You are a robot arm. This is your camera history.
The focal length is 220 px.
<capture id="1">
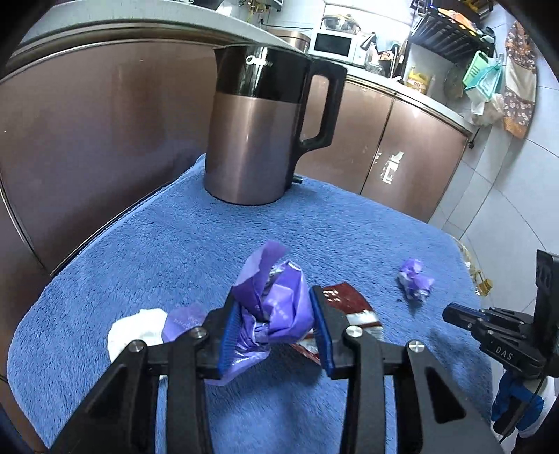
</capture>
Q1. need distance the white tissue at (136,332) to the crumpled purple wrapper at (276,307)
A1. 11.8 cm

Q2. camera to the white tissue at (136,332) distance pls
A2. 12.8 cm

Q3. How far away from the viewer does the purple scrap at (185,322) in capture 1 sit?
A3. 11.4 cm

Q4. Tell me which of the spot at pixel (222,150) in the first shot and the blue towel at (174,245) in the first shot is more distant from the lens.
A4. the spot at pixel (222,150) in the first shot

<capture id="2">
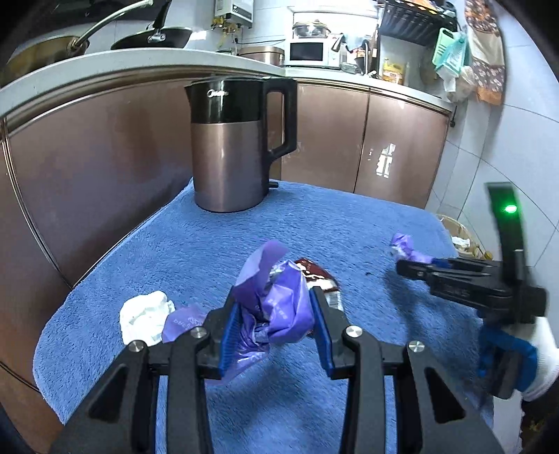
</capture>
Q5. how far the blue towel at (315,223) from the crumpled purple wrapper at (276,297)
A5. 27.0 cm

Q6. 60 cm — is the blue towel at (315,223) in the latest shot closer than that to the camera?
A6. yep

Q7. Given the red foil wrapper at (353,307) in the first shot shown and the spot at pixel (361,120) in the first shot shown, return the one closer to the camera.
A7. the red foil wrapper at (353,307) in the first shot shown

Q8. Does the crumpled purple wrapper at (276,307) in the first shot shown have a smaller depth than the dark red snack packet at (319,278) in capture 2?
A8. yep

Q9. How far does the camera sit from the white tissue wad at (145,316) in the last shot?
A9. 18.1 cm

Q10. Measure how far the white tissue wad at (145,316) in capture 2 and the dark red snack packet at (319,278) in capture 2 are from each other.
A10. 19.2 cm

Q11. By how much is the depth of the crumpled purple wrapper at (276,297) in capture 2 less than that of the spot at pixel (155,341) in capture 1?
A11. 2.7 cm

